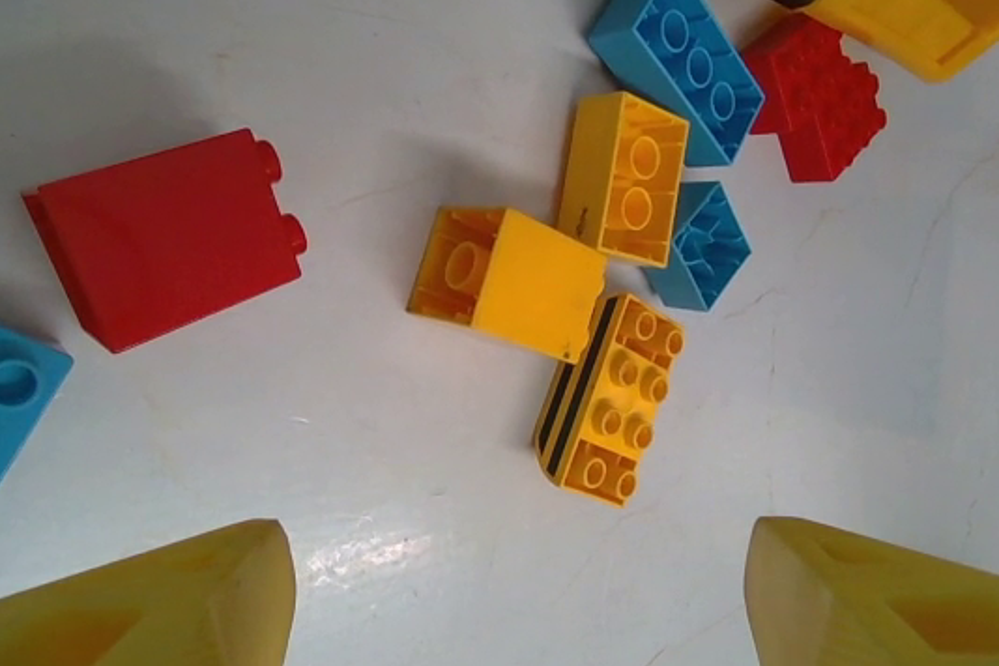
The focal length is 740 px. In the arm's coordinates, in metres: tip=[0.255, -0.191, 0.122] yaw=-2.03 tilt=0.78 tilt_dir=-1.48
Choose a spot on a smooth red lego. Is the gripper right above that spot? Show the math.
Smooth red lego: at (174, 236)
Going straight down, the gripper lands at: (231, 409)
Gap right in the picture: about -0.020 m
Gap up in the picture: about 0.041 m
Picture right, in the arm's axes = (cos(yaw), sin(yaw)) = (cos(-2.03), sin(-2.03)) = (-0.443, -0.896)
Picture up, in the arm's axes = (-sin(yaw), cos(yaw)) = (0.896, -0.443)
Move = gap right * picture right + gap up * picture up = -0.020 * (-0.443, -0.896) + 0.041 * (0.896, -0.443) = (0.046, 0.000) m
New position = tip + move = (0.255, -0.191) + (0.046, 0.000) = (0.301, -0.191) m
Length of the move = sqrt(0.046^2 + 0.000^2) = 0.046 m
Lined up (within 0.02 m)? 0.046 >= 0.02, so no
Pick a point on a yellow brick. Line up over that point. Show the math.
Yellow brick: at (627, 143)
Going straight down, the gripper lands at: (231, 409)
Gap right in the picture: about 0.114 m
Gap up in the picture: about 0.067 m
Picture right, in the arm's axes = (cos(yaw), sin(yaw)) = (cos(-2.03), sin(-2.03)) = (-0.443, -0.896)
Picture up, in the arm's axes = (-sin(yaw), cos(yaw)) = (0.896, -0.443)
Move = gap right * picture right + gap up * picture up = 0.114 * (-0.443, -0.896) + 0.067 * (0.896, -0.443) = (0.010, -0.132) m
New position = tip + move = (0.255, -0.191) + (0.010, -0.132) = (0.265, -0.323) m
Length of the move = sqrt(0.010^2 + (-0.132)^2) = 0.132 m
Lined up already (within 0.02 m)? 0.132 >= 0.02, so no
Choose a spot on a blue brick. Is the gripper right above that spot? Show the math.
Blue brick: at (657, 36)
Going straight down, the gripper lands at: (231, 409)
Gap right in the picture: about 0.124 m
Gap up in the picture: about 0.101 m
Picture right, in the arm's axes = (cos(yaw), sin(yaw)) = (cos(-2.03), sin(-2.03)) = (-0.443, -0.896)
Picture up, in the arm's axes = (-sin(yaw), cos(yaw)) = (0.896, -0.443)
Move = gap right * picture right + gap up * picture up = 0.124 * (-0.443, -0.896) + 0.101 * (0.896, -0.443) = (0.036, -0.156) m
New position = tip + move = (0.255, -0.191) + (0.036, -0.156) = (0.291, -0.347) m
Length of the move = sqrt(0.036^2 + (-0.156)^2) = 0.160 m
Lined up (within 0.02 m)? 0.160 >= 0.02, so no
